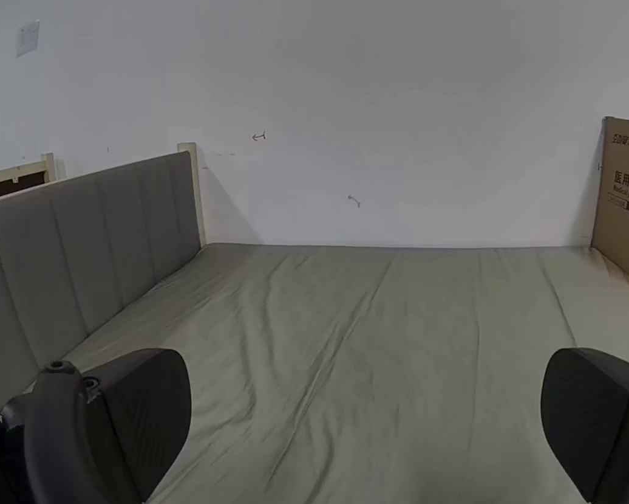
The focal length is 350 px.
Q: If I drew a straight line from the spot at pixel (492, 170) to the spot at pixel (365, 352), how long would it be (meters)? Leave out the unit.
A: 0.766
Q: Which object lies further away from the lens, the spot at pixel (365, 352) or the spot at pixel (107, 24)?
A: spot at pixel (107, 24)
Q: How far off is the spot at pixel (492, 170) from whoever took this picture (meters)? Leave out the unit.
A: 1.021
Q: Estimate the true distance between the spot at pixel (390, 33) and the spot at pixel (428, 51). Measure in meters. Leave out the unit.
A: 0.135
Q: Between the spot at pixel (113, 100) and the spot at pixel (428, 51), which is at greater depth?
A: spot at pixel (113, 100)
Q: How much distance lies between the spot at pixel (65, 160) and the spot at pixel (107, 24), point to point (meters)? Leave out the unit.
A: 0.648
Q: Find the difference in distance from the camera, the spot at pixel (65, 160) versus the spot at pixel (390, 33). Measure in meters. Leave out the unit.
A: 0.428
